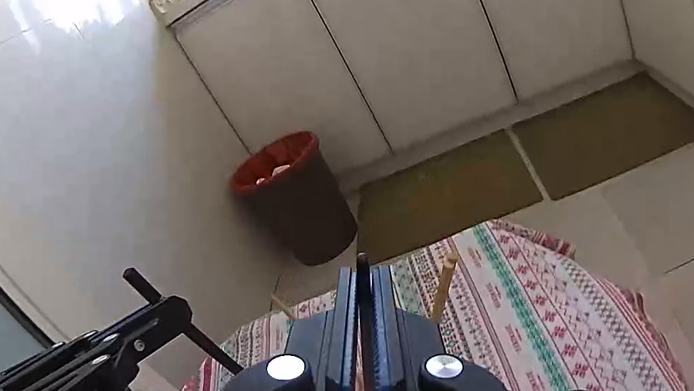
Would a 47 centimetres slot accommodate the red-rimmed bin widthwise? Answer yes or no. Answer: yes
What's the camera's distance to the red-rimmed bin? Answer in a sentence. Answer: The red-rimmed bin sits 105.0 centimetres from the camera.
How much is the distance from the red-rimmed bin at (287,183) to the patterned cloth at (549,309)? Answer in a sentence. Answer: Taking depth into account, the red-rimmed bin at (287,183) and the patterned cloth at (549,309) are 72.3 centimetres apart.
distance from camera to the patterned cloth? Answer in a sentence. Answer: The patterned cloth sits 46.3 centimetres from the camera.
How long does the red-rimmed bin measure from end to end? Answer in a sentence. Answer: Along its longest axis, the red-rimmed bin measures 36.7 centimetres.
